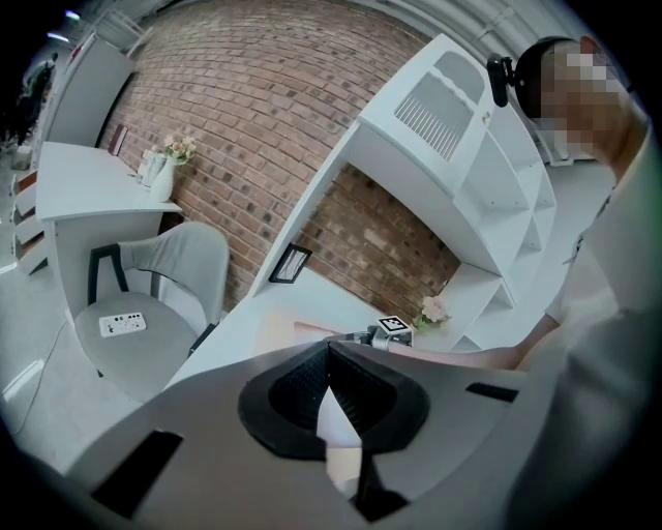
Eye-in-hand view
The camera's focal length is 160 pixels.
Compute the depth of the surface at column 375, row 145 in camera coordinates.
Roughly 0.329 m from the viewpoint.

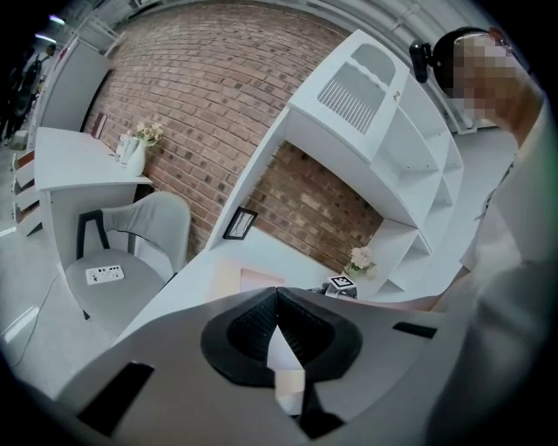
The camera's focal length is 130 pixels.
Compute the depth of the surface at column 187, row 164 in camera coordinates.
Roughly 0.609 m from the viewpoint.

